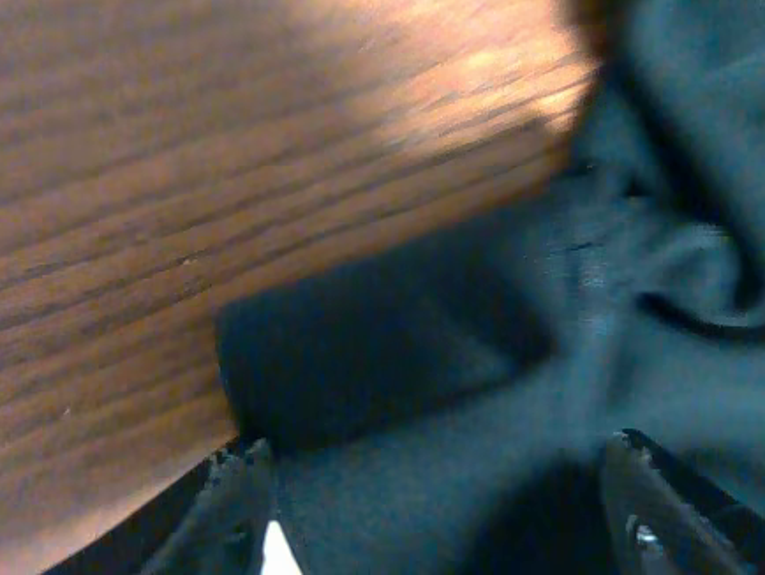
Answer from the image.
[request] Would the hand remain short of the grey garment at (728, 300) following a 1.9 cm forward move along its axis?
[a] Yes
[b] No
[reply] [a] Yes
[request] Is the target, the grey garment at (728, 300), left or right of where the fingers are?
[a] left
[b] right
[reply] [b] right
